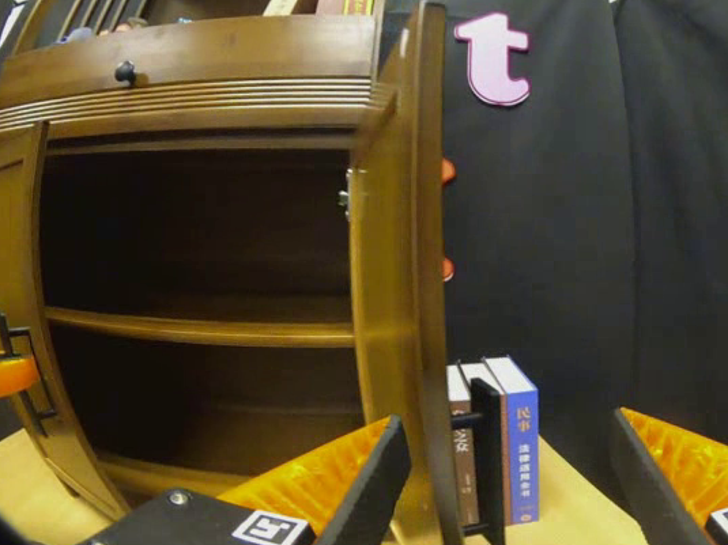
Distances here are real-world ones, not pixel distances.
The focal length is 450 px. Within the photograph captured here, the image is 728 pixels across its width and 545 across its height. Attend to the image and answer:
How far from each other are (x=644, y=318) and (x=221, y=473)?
1.045m

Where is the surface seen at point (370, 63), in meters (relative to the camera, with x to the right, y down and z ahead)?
(-0.005, -0.253, 0.422)

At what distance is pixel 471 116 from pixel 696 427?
1048mm

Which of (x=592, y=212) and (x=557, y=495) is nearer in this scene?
(x=557, y=495)

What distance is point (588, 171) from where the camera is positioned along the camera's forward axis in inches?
38.35

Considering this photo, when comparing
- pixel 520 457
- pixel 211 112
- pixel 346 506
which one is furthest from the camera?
pixel 520 457

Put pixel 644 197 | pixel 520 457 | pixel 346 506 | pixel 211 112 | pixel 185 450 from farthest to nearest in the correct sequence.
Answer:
pixel 644 197, pixel 185 450, pixel 520 457, pixel 211 112, pixel 346 506

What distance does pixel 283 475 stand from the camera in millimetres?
114

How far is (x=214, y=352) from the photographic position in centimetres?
87.4

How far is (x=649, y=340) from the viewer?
0.929m

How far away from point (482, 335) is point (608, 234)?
0.441 metres

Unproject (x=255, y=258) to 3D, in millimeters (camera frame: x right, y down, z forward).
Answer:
(-216, -25, 841)

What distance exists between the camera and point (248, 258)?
0.841 meters

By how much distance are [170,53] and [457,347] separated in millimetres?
913

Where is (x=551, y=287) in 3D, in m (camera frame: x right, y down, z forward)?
(0.458, 0.050, 1.001)

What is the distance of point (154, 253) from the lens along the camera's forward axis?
33.20 inches

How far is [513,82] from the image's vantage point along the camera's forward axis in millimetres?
976

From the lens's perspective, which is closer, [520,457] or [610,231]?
[520,457]

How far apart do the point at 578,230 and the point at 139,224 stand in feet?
3.382

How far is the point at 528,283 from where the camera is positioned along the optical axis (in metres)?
1.006

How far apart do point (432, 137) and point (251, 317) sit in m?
0.473

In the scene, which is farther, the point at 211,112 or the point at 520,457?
the point at 520,457

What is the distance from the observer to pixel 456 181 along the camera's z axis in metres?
1.005
